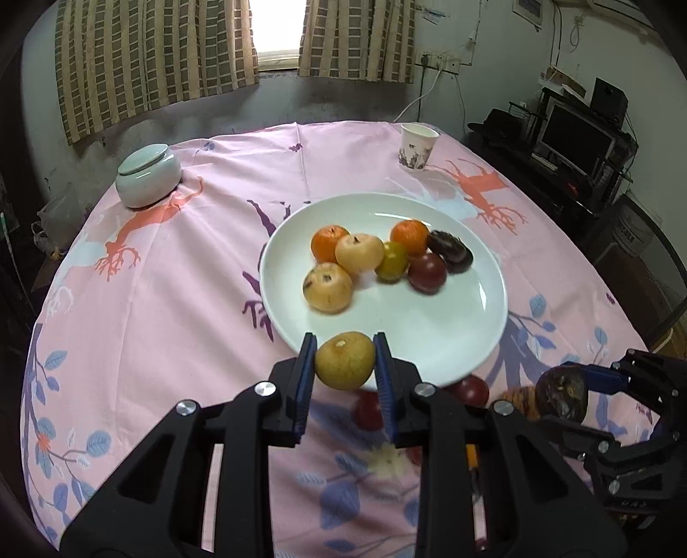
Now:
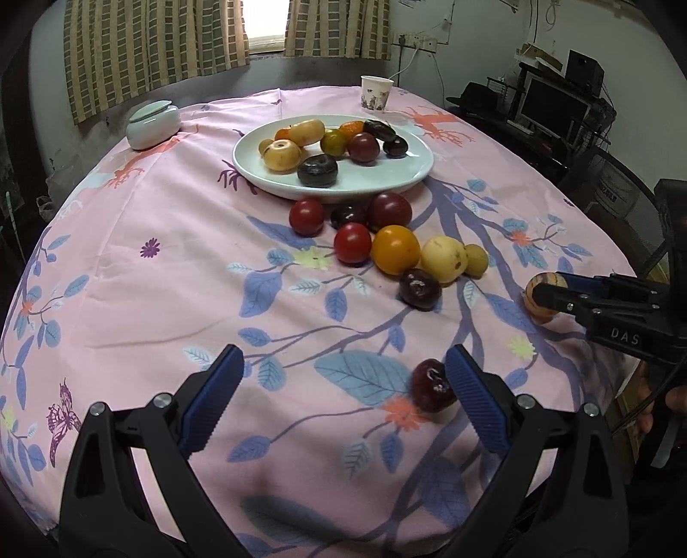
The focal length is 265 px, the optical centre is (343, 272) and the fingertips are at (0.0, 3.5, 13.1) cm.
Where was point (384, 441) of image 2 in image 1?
out of view
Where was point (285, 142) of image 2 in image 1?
[332, 271]
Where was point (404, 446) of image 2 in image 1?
out of view
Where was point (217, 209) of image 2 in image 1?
[249, 372]
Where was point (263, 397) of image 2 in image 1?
out of view
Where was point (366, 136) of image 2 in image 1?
[432, 259]
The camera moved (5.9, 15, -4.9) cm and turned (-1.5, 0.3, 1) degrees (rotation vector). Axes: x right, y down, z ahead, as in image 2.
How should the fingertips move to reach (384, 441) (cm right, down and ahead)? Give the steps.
In image 1: out of view, so can't triangulate
Estimated depth ≈ 11.6 cm
Right of the camera ≈ 2.1 cm
Down from the camera ≈ 8.8 cm
From the fingertips = (right, down, depth) - fingertips = (2.1, 8.8, 11.6) - (0.0, 3.5, 13.1) = (2.1, 5.3, -1.5) cm
If I closed now, would that point be between the fingertips? no
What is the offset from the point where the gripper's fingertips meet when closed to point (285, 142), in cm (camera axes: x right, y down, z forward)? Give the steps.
In image 1: (332, 271)
Lens distortion: too large to triangulate
Estimated depth ≈ 28.7 cm
Right of the camera ≈ -7.0 cm
Down from the camera ≈ -15.7 cm
From the fingertips = (right, down, depth) - fingertips = (-7.0, -15.7, 28.7) - (0.0, 3.5, 13.1) = (-7.0, -19.2, 15.6) cm
If I closed now, would that point be between the fingertips? no
